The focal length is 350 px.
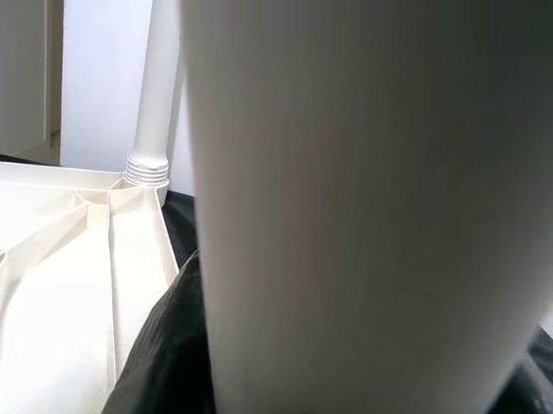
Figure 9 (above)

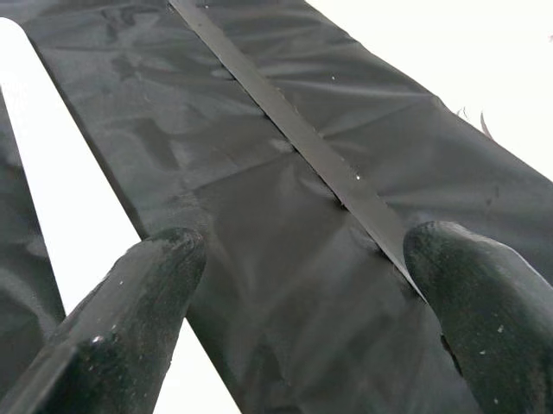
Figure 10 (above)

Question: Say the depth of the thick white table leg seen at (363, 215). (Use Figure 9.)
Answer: ~5.2 cm.

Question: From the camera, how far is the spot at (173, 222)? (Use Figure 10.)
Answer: ~19.5 cm.

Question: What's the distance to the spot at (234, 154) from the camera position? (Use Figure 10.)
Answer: ~22.2 cm.

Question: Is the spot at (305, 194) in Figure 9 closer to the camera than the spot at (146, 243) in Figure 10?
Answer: Yes.

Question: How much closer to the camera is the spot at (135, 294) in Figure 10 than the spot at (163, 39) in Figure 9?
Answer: 34.0 cm.

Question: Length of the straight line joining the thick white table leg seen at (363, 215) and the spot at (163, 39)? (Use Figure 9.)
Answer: ~42.4 cm.

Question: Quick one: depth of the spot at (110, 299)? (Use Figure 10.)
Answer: ~6.3 cm.

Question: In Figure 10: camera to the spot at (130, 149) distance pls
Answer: ~21.8 cm.

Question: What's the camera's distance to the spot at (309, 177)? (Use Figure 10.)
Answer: ~21.4 cm.

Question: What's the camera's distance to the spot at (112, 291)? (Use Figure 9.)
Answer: ~31.3 cm.

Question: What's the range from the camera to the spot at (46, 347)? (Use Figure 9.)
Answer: ~24.9 cm.

